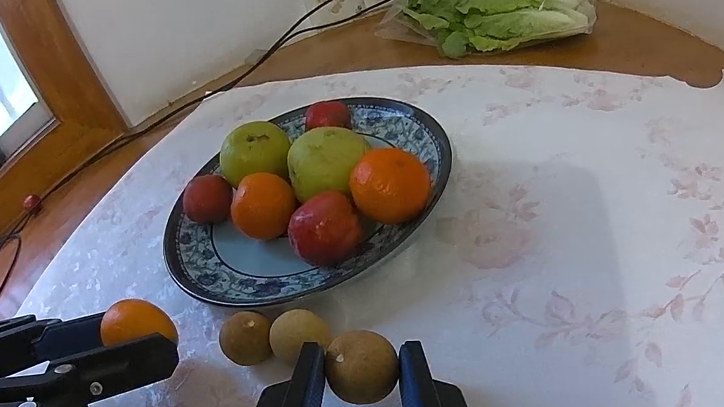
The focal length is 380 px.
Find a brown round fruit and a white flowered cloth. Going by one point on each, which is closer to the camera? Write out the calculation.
Brown round fruit: at (361, 367), depth ≈ 11.2 cm
White flowered cloth: at (640, 242), depth ≈ 14.2 cm
Compare the depths: 11.2 < 14.2
Closer to the camera: brown round fruit
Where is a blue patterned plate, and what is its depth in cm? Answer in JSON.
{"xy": [245, 282], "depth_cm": 18.3}
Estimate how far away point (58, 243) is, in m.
0.315
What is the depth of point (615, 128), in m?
0.195
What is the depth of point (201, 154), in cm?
31.4
